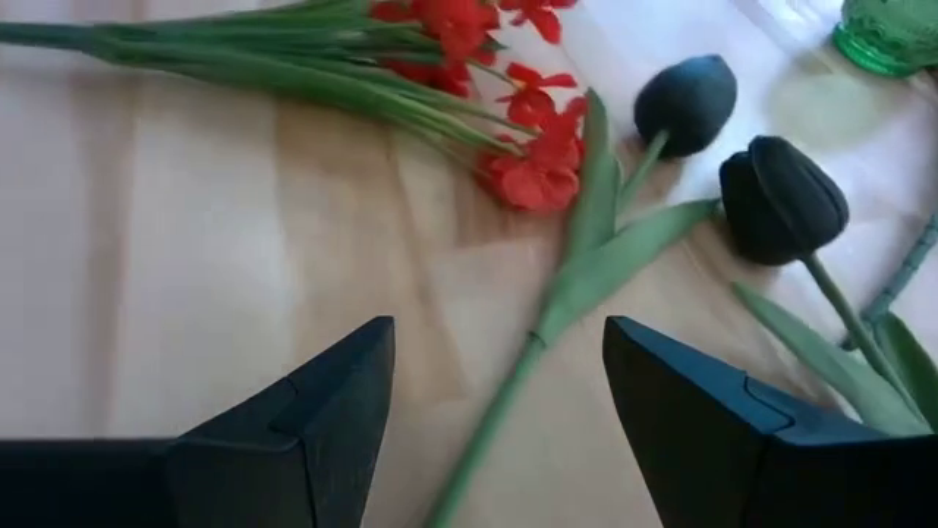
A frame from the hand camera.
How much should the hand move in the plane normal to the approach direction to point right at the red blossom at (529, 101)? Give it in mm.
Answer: right: 12 mm, up: 49 mm
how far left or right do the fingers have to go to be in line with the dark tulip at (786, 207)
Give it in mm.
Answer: right: 99 mm
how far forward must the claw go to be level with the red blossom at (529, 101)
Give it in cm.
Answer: 8.9 cm
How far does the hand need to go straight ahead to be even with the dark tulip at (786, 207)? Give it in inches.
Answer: 2.5 in
